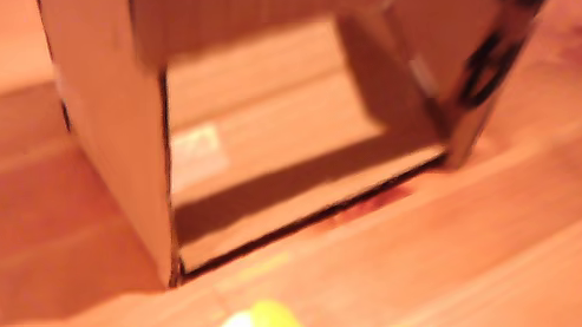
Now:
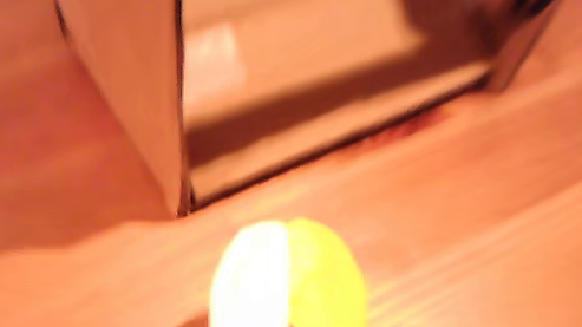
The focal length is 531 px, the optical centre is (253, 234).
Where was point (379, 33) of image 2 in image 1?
[344, 124]
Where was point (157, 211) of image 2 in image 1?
[151, 283]
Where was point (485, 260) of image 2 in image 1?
[453, 318]
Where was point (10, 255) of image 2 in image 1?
out of view
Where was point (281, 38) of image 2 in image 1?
[258, 129]
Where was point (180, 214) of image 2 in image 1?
[171, 286]
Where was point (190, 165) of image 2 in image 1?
[180, 242]
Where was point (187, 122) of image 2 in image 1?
[176, 204]
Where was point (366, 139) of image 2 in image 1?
[338, 212]
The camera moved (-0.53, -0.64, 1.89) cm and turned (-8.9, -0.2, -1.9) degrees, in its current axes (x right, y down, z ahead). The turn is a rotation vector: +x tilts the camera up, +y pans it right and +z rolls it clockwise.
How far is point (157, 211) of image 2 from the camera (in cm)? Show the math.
Match in image 1: (151, 283)
Lens distortion: small
Without the rotation = (151, 283) rotated by (8.9, 0.2, 1.9) degrees = (153, 197)
Parallax in y = 197 - 211 = -14 px
Pixels from centre = 197 - 234 = -37 px
Depth = (focal length * move down - pixels from centre * move ahead) / parallax = (531 * (-0.64) - (-37) * 1.89) / (-14) = (-339.84 - (-69.93)) / (-14) = -269.91 / (-14) = 19.3 cm
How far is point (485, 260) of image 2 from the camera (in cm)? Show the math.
Match in image 1: (453, 318)
Lens distortion: small
Without the rotation = (453, 318) rotated by (8.9, 0.2, 1.9) degrees = (451, 241)
Parallax in x = 451 - 485 = -34 px
Pixels from centre = 451 - 253 = 198 px
Depth = (focal length * move right - pixels from centre * move ahead) / parallax = (531 * (-0.53) - 198 * 1.89) / (-34) = (-281.43 - 374.22) / (-34) = -655.65 / (-34) = 19.3 cm
